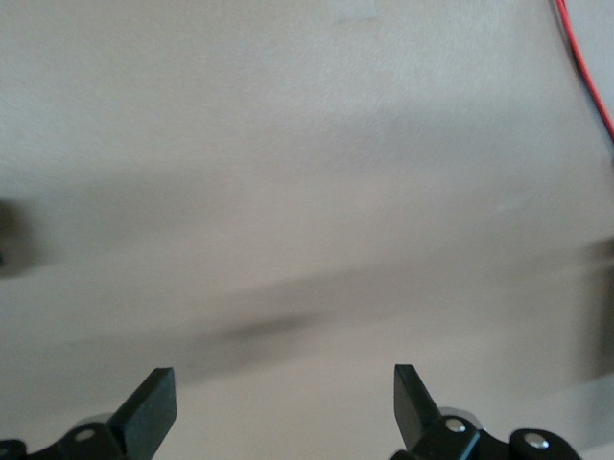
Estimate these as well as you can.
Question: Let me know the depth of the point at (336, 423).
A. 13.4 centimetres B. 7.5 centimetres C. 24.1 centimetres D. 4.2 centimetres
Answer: C. 24.1 centimetres

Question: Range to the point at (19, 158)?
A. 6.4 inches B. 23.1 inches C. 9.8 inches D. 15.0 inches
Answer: A. 6.4 inches

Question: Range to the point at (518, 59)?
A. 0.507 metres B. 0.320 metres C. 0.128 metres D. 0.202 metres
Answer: D. 0.202 metres

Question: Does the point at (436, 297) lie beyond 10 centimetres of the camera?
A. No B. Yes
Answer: B. Yes

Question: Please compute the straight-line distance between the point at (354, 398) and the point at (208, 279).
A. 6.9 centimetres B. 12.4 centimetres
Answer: B. 12.4 centimetres

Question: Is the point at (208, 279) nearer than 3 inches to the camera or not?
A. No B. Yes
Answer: A. No

